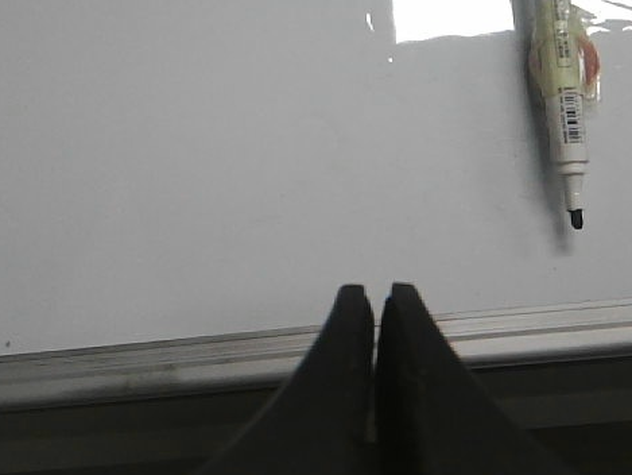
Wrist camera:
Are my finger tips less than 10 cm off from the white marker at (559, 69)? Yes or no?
No
